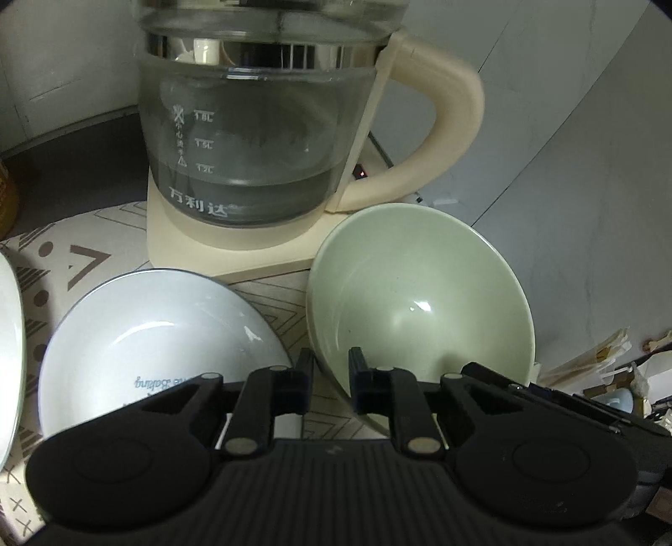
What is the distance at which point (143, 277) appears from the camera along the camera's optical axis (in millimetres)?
173

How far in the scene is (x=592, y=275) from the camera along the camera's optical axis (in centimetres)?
56.2

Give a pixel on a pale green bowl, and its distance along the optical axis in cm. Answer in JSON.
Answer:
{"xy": [420, 302], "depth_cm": 22.9}

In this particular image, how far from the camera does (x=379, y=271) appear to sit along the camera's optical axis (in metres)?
0.218

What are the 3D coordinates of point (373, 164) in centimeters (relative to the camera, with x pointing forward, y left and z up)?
(28.8, -4.0, 11.2)

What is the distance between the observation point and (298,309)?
22.3 centimetres

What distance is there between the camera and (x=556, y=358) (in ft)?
2.275

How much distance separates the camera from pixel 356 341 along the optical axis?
0.681 ft

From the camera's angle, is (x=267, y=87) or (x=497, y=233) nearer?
(x=267, y=87)

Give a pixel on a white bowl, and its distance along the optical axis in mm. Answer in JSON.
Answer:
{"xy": [160, 336], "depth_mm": 179}

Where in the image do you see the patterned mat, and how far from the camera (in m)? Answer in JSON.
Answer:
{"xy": [75, 261], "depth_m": 0.189}

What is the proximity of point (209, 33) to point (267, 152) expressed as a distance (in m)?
0.066

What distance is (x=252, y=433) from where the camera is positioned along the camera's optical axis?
0.065 m

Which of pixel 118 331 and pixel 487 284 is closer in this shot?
pixel 118 331

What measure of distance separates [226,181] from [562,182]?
778mm

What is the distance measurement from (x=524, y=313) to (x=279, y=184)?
0.570 ft

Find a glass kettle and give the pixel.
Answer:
(260, 138)

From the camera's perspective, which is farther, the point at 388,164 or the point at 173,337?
the point at 388,164

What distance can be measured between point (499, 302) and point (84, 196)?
1.166ft

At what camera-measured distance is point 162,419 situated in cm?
6.3

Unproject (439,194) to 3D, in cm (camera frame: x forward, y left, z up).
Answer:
(64.6, -23.6, 19.0)
